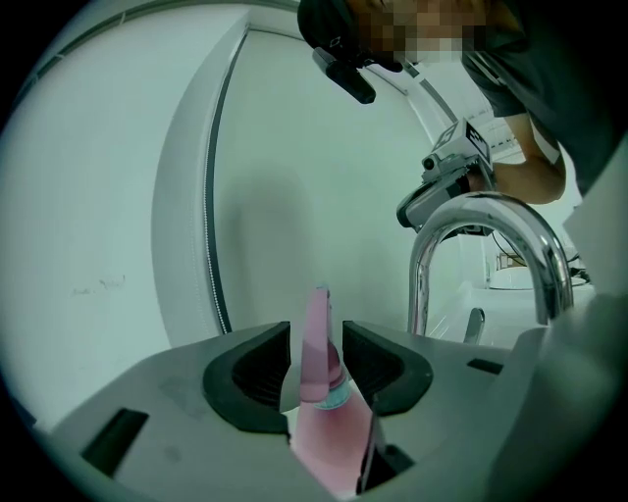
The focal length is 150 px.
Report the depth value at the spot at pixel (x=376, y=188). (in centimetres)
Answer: 50.4 centimetres
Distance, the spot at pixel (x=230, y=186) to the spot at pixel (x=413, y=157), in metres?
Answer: 0.924 metres
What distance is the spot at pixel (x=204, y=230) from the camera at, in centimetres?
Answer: 26.6 centimetres
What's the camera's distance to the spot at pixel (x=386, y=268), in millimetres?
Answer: 487 millimetres
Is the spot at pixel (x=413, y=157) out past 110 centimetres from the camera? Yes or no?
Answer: no
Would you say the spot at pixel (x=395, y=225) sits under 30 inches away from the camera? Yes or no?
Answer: yes
